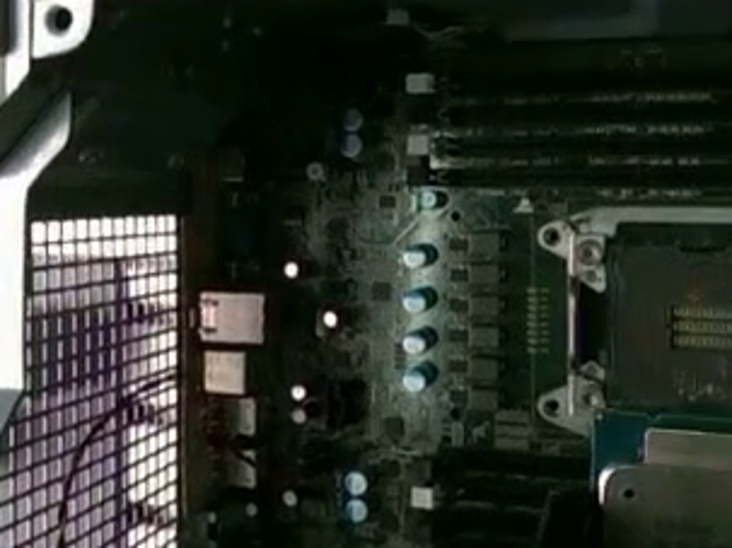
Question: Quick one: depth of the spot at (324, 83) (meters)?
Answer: About 0.302 meters from the camera.

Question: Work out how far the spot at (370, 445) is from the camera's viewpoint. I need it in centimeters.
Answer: It's roughly 31.1 centimeters from the lens.

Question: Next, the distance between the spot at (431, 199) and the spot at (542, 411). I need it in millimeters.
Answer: My estimate is 73 millimeters.

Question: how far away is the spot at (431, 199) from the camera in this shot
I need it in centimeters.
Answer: The spot at (431, 199) sits about 29.4 centimeters away.

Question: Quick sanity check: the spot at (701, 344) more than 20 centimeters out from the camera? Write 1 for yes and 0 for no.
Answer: 1

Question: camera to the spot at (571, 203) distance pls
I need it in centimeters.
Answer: Around 28.8 centimeters.

